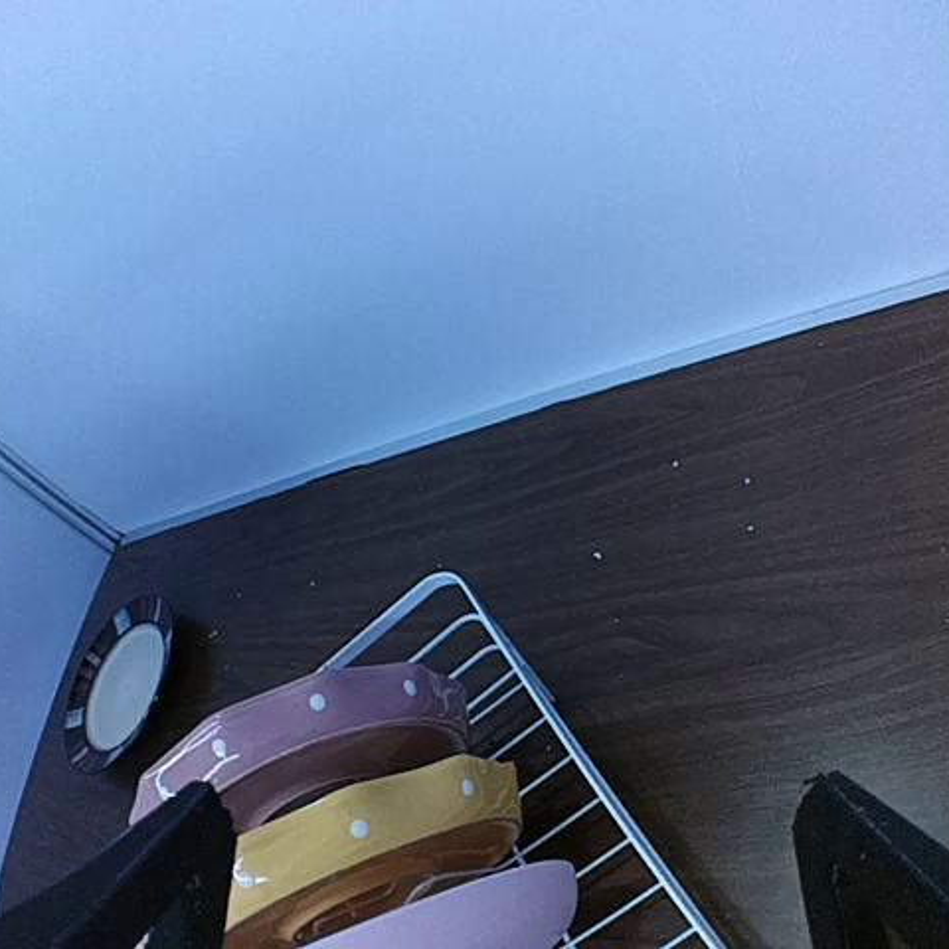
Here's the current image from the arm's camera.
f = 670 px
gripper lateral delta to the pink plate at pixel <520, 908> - right 0.4 centimetres
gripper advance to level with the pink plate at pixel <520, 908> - 6.2 centimetres
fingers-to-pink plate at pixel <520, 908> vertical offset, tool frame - down 13.7 centimetres
